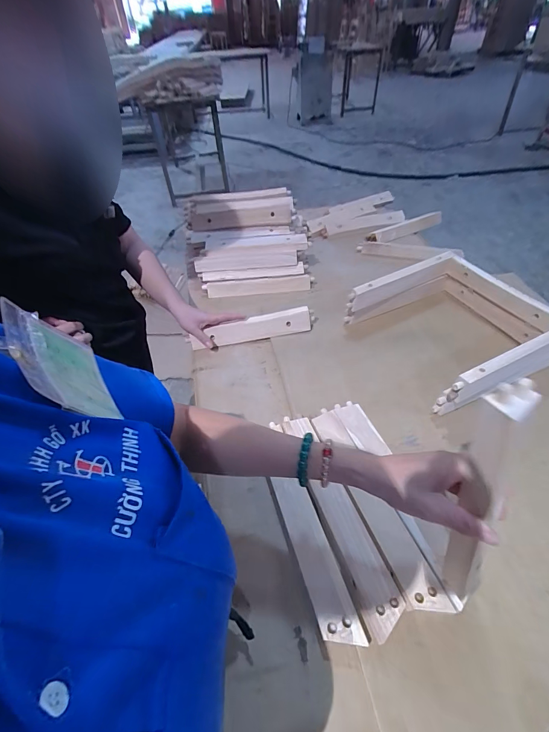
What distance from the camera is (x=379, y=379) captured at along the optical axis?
630 millimetres

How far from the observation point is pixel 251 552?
429 millimetres

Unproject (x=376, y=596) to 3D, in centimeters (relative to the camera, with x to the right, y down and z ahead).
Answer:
(11.5, 26.1, 38.4)

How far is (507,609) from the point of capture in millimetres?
388

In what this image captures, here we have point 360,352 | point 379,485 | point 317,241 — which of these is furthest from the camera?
point 317,241

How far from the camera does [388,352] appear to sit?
672mm

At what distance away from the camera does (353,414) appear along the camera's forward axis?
55.5 centimetres

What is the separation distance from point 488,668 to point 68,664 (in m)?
0.424

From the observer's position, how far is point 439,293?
787 mm

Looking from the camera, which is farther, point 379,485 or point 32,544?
point 379,485

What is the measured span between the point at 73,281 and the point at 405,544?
636mm

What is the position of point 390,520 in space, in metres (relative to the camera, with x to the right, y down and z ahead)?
(0.146, 0.196, 0.429)

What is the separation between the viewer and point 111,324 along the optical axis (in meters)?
0.657

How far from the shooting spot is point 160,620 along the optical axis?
0.178 meters

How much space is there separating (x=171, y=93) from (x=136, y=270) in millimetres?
2013

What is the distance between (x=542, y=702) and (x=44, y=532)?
48.5 centimetres

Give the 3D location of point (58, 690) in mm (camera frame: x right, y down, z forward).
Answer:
(-86, 129, 134)

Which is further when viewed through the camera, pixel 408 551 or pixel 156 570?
pixel 408 551

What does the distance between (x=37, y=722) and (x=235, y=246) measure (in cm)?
81.0

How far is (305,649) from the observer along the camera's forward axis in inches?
14.64

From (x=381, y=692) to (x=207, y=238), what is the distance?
83.2 centimetres

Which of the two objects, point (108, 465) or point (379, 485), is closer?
point (108, 465)

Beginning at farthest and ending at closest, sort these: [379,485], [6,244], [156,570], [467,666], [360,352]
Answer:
[360,352]
[6,244]
[467,666]
[379,485]
[156,570]
